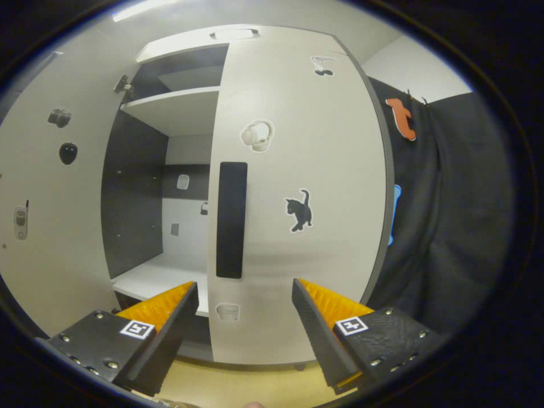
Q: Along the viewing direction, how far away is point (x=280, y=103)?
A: About 21.6 centimetres
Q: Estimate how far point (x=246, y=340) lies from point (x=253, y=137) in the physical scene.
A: About 35.7 centimetres
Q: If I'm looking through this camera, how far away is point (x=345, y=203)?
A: About 22.3 centimetres
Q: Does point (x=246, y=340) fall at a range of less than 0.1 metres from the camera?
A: No
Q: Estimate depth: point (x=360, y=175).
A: About 22.4 centimetres
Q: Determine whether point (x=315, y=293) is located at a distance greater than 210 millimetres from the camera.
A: No
